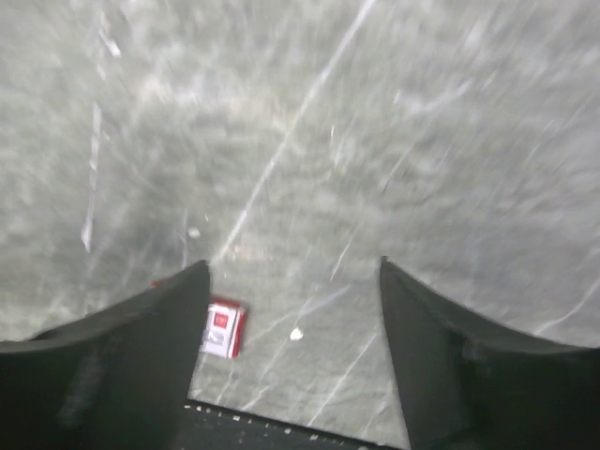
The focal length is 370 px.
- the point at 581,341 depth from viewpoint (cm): 24.9
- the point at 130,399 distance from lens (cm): 8.3
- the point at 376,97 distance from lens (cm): 24.3
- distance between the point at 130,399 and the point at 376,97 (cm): 22.0
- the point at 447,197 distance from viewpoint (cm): 24.7
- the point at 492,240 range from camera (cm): 24.7
